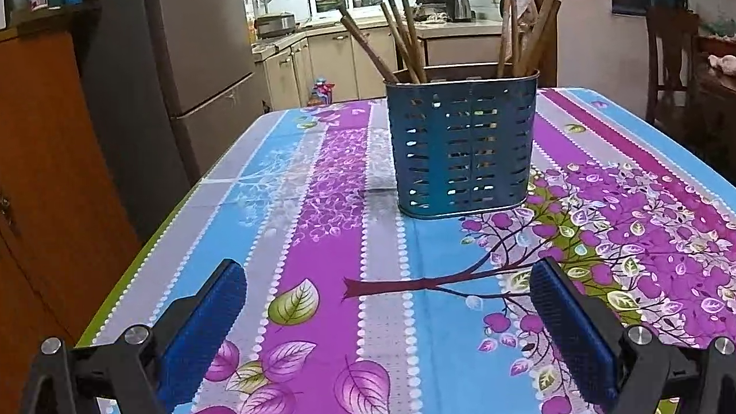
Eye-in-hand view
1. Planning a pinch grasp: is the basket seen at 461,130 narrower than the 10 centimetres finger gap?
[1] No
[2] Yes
1
